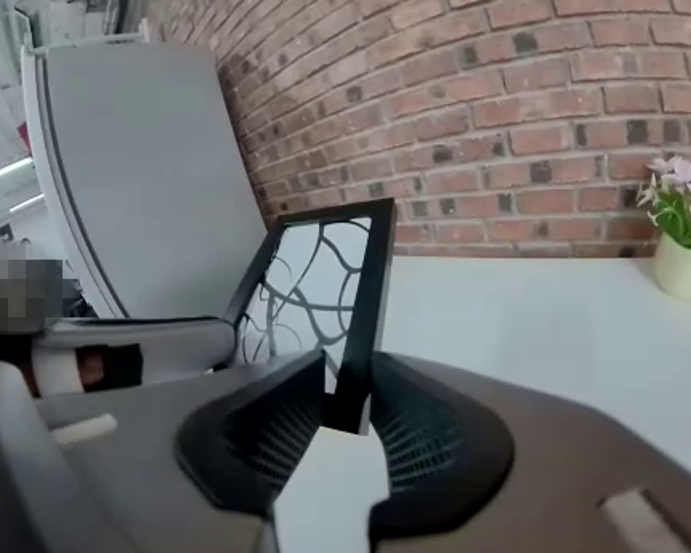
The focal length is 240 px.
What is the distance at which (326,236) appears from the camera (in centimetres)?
16.5

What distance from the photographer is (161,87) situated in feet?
1.36

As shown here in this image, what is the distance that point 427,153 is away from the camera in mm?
437

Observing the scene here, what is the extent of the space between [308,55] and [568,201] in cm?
65.0

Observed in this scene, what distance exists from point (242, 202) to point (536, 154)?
2.471ft

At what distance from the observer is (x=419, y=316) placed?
390 mm

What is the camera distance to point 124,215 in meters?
0.43

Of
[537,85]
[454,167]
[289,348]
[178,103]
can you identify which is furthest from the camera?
[178,103]

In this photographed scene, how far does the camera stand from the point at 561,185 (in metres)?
0.33

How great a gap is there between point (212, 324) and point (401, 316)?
0.33 meters

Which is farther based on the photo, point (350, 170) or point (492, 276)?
point (350, 170)

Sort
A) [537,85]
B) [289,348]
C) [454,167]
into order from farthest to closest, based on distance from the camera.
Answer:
[454,167], [537,85], [289,348]

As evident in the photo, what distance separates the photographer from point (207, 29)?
1.683 feet

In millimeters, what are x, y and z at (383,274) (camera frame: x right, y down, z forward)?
(22, -1, 136)

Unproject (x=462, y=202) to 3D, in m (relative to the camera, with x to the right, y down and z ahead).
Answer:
(0.244, -0.147, 0.455)

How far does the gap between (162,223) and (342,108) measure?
0.52 m

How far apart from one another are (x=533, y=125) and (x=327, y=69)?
0.45 meters

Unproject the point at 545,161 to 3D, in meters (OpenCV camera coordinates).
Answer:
(0.359, -0.191, 0.323)

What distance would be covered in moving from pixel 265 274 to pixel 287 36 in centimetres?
65.5

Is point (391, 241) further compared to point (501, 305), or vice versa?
point (501, 305)

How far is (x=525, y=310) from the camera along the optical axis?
1.056 feet

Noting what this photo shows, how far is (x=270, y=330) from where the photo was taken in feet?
0.48

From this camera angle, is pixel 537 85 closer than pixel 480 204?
Yes
